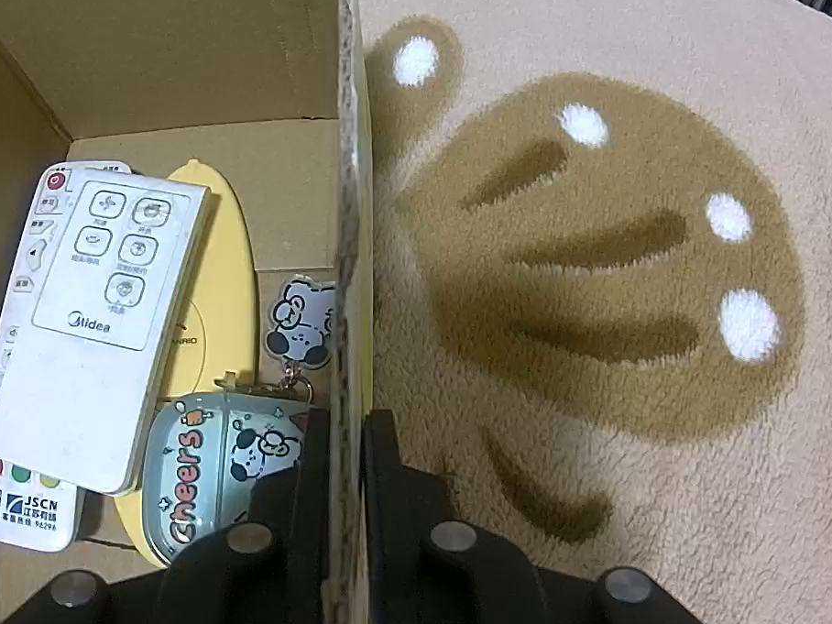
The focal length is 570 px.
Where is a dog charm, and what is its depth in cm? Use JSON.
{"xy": [298, 315], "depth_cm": 19.1}
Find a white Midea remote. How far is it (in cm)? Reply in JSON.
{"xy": [96, 333], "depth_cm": 16.5}
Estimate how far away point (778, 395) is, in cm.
15.9
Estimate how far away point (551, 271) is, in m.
0.190
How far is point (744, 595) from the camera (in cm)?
13.2
